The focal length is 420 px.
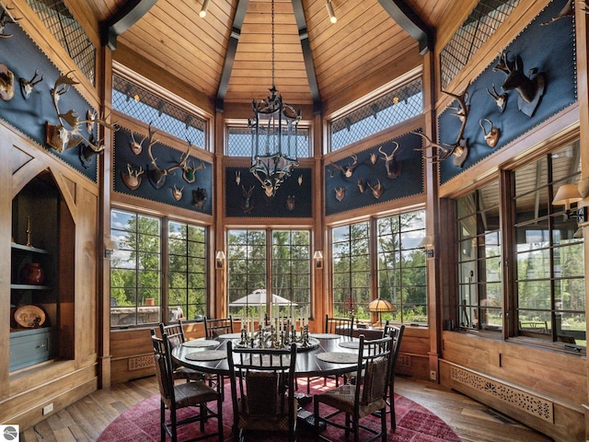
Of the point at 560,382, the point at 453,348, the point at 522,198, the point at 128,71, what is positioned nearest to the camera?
the point at 560,382

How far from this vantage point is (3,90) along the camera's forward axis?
3.57 meters

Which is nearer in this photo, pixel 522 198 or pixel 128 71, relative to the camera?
pixel 522 198

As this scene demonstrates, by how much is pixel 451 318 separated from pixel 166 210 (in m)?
4.46

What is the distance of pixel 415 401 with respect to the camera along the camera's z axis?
15.4ft

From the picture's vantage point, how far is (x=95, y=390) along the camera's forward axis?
5.21 meters

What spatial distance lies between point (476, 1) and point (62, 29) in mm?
4709

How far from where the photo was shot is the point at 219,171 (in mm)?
7512

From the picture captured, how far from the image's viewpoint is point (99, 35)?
567 cm

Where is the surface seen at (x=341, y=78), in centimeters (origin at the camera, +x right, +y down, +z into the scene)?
(82, -247, 727)

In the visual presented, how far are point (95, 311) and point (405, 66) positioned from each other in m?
5.56

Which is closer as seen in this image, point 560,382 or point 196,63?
point 560,382

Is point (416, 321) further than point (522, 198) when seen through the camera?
Yes

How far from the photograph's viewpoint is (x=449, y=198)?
565cm

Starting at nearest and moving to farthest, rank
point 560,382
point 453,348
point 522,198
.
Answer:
point 560,382, point 522,198, point 453,348

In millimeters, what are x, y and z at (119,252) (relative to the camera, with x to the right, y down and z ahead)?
(-2508, 454, 5977)

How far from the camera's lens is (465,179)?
5.01 meters

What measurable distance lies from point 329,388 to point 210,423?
171 centimetres

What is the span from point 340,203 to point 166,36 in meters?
3.82

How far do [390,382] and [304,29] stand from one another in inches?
214

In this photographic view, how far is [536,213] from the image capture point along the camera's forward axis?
4.04 m

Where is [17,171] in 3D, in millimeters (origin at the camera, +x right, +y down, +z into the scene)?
(-2519, -447, 3793)

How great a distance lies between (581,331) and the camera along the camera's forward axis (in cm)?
340
